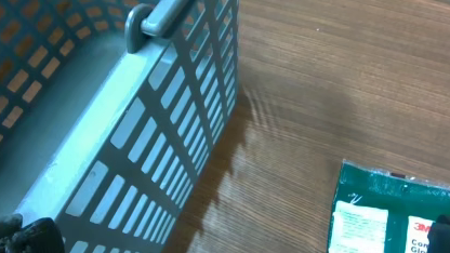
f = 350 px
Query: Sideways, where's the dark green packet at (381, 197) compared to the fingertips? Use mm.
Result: right 143 mm
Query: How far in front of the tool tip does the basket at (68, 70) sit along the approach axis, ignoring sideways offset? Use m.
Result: 0.363 m
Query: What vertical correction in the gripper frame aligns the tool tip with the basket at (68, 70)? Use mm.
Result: down 79 mm
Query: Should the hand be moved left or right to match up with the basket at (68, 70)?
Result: left
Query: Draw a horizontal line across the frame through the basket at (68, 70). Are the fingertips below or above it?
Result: below
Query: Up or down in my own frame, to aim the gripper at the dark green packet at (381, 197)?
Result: down
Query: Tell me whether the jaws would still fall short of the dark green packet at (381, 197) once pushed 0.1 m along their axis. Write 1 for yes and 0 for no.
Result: 1
